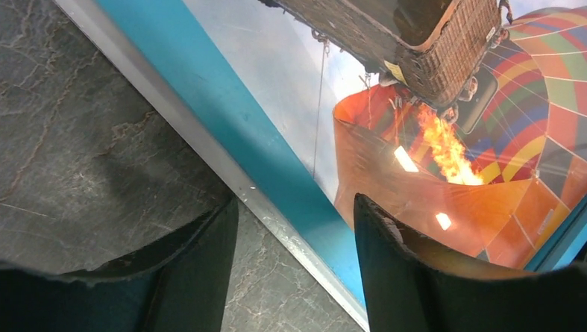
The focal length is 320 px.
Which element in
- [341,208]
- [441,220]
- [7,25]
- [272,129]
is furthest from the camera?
[441,220]

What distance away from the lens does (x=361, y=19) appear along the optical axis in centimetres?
15.5

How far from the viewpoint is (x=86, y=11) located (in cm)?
10.9

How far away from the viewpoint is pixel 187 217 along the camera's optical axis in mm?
145

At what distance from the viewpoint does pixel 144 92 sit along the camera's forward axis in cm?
12.4

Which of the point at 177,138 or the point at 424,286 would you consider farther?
the point at 177,138

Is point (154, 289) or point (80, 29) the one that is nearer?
point (154, 289)

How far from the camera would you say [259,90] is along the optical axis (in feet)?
0.462

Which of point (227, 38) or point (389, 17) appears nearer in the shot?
point (227, 38)

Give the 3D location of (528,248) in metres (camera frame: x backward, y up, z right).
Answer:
(-0.276, -0.072, 0.205)

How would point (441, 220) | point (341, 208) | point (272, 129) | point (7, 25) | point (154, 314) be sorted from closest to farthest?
1. point (154, 314)
2. point (7, 25)
3. point (272, 129)
4. point (341, 208)
5. point (441, 220)

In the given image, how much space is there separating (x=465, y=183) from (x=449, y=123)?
49 mm

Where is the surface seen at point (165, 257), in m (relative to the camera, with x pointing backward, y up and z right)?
(-0.080, -0.023, -0.032)

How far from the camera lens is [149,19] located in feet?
0.369

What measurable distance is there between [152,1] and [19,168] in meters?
0.075

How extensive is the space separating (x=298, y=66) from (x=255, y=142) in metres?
0.040

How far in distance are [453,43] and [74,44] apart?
0.188m

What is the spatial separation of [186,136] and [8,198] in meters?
0.064

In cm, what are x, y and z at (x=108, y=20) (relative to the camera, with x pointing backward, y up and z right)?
(-11.0, 5.0, -6.4)

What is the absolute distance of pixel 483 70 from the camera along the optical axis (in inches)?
7.94

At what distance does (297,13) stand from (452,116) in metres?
0.119

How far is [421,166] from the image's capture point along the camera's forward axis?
7.75 inches

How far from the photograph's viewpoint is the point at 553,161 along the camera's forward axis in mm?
262
